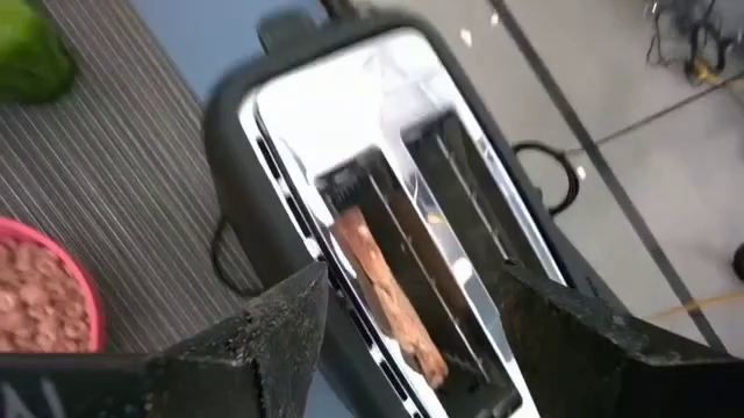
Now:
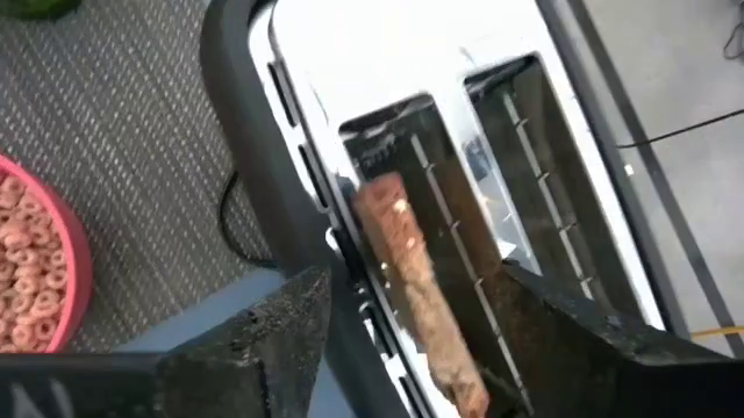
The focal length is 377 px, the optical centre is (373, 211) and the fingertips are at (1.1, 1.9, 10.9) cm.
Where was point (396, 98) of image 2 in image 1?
[354, 151]
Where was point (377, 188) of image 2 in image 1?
[345, 218]
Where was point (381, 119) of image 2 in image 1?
[343, 167]
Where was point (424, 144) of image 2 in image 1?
[378, 182]
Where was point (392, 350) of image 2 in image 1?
[372, 340]
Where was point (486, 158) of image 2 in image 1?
[424, 188]
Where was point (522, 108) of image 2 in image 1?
[451, 146]
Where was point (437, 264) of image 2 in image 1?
[394, 269]
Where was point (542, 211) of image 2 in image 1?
[477, 222]
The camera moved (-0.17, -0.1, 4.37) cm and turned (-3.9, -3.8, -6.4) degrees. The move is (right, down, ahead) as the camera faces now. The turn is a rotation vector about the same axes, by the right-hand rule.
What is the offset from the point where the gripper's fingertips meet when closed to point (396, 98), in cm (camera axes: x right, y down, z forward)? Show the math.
In image 1: (354, 151)
Lens distortion: small
Corrected for the turn = (354, 151) rotated by (3.9, 3.8, 6.4) degrees = (387, 124)
Parallax in y = 124 − 98 = 26 px
Pixels from centre = 124 − 211 = -87 px
Depth = (focal length × move down − pixels from centre × move ahead) / parallax = (377 × (-0.1) − (-87) × 4.37) / 26 = (-37.7 − (-380.19)) / 26 = 342.49 / 26 = 13.2 cm
Right of the camera = (x − centre x) × depth / focal length = (396 − 373) × 13.2 / 377 = 0.8 cm
Down from the camera = (y − centre y) × depth / focal length = (98 − 211) × 13.2 / 377 = -4.0 cm
Offset = (right, down, depth) − fingertips = (0.8, -4.0, 13.2) − (1.1, 1.9, 10.9) = (-0.3, -5.9, 2.3) cm
Between the fingers? no
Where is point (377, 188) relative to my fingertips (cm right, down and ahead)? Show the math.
In image 1: (345, 218)
Lens distortion: small
Corrected for the turn = (345, 218) rotated by (3.9, 3.8, 6.4) degrees = (371, 191)
Parallax in x = 371 − 377 = -6 px, too small to triangulate
Depth ≈ 11.8 cm
Right of the camera = (x − centre x) × depth / focal length = (377 − 373) × 11.8 / 377 = 0.1 cm
Down from the camera = (y − centre y) × depth / focal length = (188 − 211) × 11.8 / 377 = -0.7 cm
Offset = (right, down, depth) − fingertips = (0.1, -0.7, 11.8) − (1.1, 1.9, 10.9) = (-1.0, -2.6, 0.9) cm
Between the fingers? no
